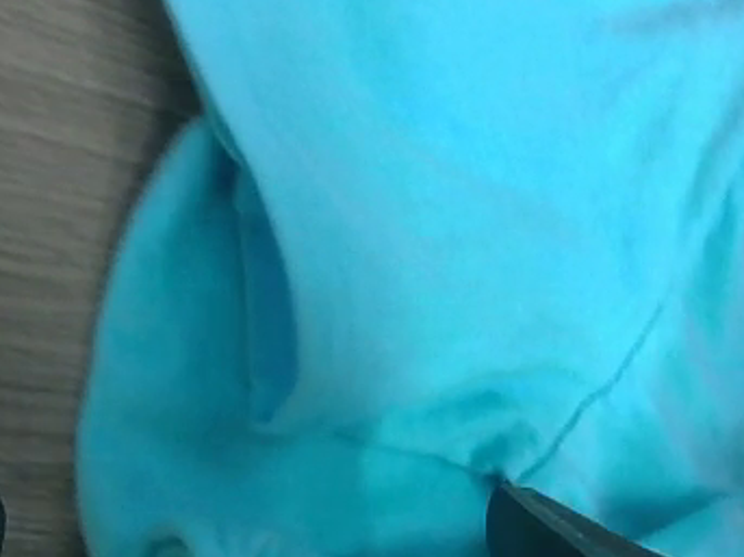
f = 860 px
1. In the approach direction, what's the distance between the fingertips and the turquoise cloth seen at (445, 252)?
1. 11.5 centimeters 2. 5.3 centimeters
2
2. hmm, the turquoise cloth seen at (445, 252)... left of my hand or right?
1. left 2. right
2
